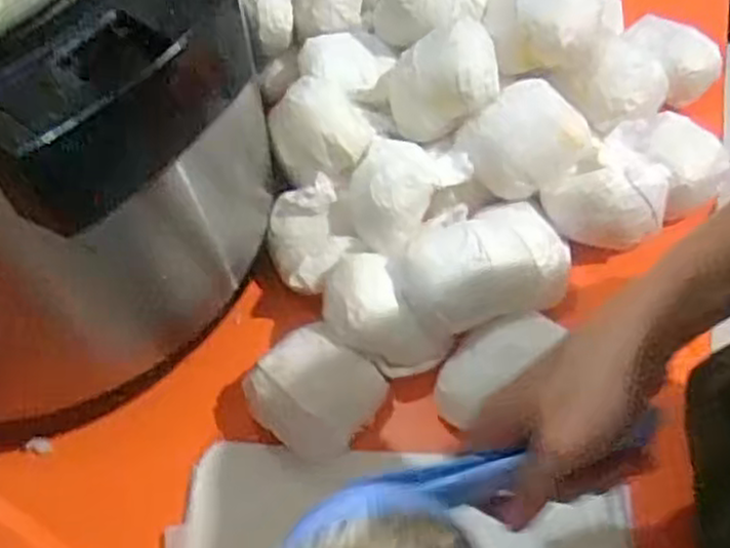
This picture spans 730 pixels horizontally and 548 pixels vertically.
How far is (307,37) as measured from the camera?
646mm

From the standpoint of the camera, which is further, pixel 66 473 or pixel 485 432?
pixel 66 473

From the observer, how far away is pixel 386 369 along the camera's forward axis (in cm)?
53.8

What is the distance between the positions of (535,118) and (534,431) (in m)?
0.286

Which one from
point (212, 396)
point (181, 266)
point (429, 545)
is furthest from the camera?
point (212, 396)

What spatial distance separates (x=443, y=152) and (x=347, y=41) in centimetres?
12.6

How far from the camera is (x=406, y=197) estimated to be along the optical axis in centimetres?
53.2

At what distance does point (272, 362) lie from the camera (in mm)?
515

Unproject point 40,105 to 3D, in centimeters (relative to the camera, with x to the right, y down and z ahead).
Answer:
(-13.6, -7.1, 32.4)

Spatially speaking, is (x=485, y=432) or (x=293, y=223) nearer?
(x=485, y=432)

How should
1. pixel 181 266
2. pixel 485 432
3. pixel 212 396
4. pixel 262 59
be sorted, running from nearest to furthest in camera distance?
pixel 485 432
pixel 181 266
pixel 212 396
pixel 262 59

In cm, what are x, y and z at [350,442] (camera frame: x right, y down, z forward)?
(-1.0, 11.6, 53.1)

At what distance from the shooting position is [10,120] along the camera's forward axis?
0.322m

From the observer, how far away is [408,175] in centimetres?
54.3

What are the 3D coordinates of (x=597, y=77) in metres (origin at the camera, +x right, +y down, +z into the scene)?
(0.175, -0.148, 0.579)

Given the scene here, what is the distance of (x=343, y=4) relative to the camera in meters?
0.627

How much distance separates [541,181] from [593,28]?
117 millimetres

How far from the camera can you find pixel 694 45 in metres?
0.646

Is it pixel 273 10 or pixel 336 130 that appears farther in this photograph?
pixel 273 10

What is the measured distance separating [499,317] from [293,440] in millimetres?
162

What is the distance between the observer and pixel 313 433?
52.4 centimetres

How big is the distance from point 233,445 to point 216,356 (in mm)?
90

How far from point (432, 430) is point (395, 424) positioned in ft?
0.086
